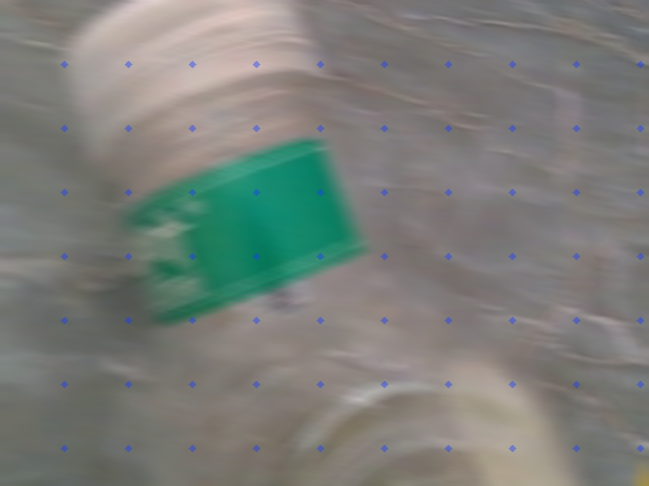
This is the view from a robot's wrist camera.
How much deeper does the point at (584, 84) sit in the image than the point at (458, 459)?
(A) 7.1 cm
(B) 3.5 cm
(A)

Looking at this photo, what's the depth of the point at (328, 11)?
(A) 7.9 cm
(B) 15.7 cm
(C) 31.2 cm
(B)

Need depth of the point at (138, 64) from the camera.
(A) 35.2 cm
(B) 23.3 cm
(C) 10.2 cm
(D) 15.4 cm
(C)

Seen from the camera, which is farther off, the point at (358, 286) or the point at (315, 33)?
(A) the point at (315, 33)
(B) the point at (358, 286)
(A)

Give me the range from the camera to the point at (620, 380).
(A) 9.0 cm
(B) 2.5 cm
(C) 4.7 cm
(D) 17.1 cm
(D)

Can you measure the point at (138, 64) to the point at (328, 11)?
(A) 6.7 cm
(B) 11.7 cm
(A)

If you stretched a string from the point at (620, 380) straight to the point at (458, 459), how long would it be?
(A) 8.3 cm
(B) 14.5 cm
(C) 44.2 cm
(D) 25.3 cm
(A)

